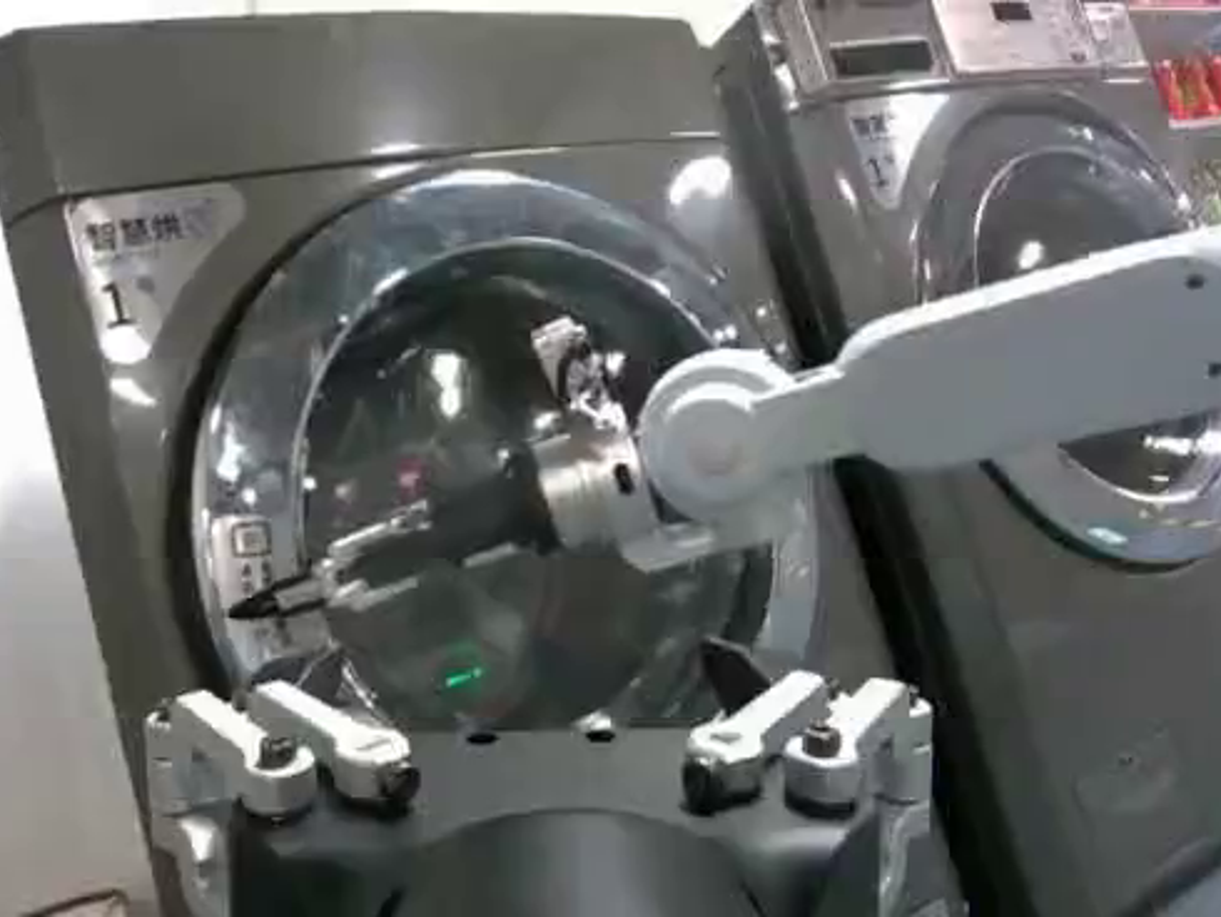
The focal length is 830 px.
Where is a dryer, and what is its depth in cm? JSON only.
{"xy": [322, 203], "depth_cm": 65.5}
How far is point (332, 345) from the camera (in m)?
0.597
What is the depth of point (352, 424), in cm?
66.7
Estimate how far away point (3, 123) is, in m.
0.605
